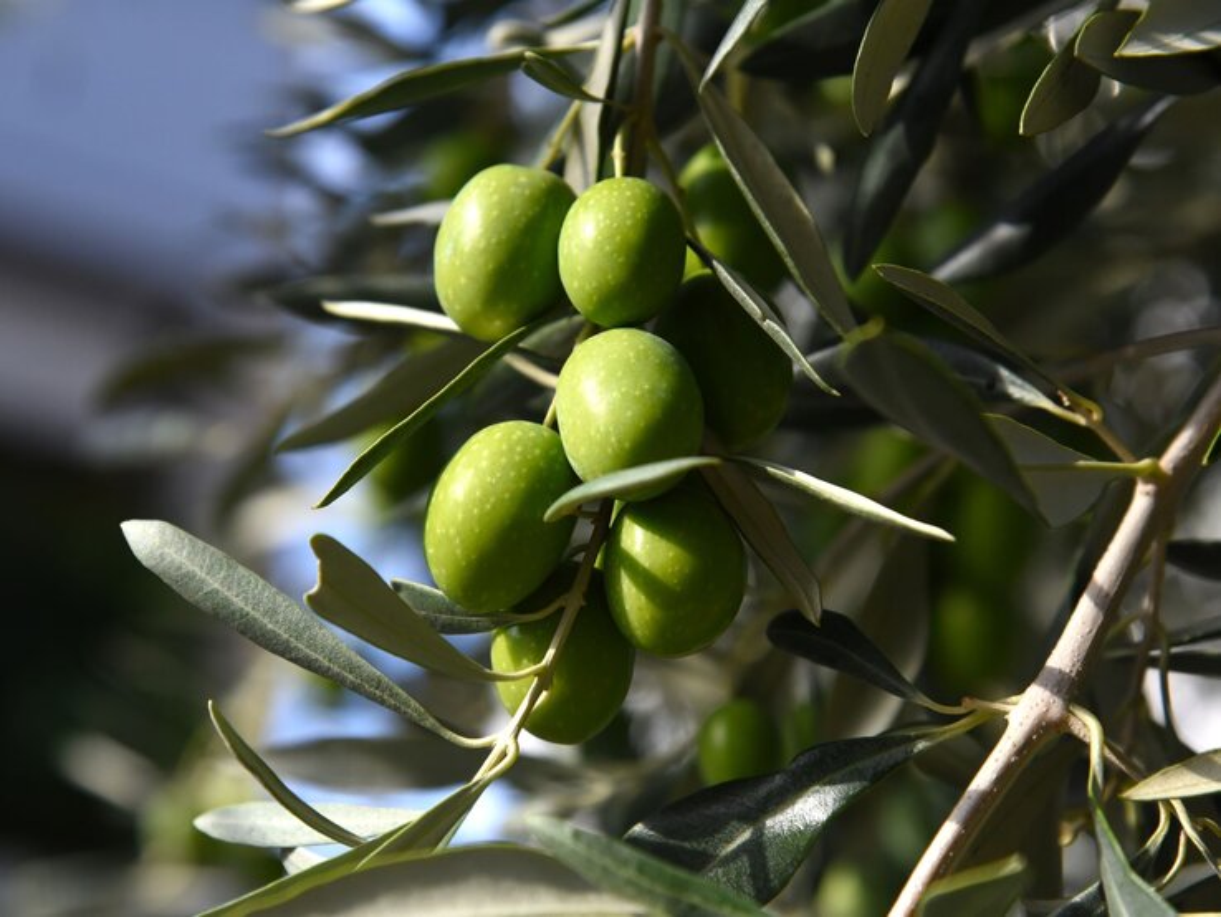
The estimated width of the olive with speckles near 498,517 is 0.7 inches.
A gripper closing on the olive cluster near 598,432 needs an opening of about 1.6 inches.
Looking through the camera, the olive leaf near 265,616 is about 11.0 inches away.
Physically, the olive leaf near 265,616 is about 2.0 inches in length.
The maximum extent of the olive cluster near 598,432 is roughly 2.6 inches.
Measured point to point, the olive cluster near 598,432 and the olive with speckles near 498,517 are 0.6 inches apart.
